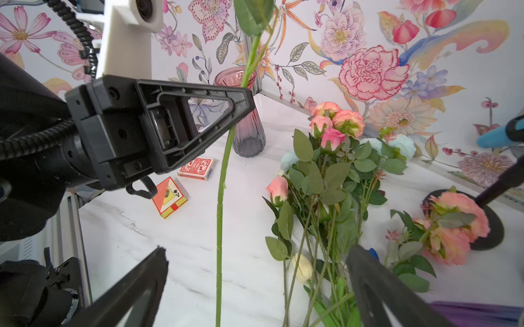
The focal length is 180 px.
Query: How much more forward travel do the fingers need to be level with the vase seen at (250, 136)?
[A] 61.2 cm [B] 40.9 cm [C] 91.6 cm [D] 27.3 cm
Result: B
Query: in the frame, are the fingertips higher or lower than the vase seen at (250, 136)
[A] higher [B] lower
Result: B
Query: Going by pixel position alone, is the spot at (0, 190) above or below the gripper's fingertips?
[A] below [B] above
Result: B
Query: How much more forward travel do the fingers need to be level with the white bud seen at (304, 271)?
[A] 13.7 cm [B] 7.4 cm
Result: A
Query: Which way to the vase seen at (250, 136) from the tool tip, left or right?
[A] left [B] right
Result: A
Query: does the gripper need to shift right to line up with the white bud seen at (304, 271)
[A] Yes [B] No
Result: A
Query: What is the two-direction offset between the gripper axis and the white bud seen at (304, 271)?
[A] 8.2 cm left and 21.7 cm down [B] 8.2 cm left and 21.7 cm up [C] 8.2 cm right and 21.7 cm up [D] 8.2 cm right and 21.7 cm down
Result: D
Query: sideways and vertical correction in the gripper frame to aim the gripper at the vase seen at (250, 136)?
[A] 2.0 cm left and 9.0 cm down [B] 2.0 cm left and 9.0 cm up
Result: A
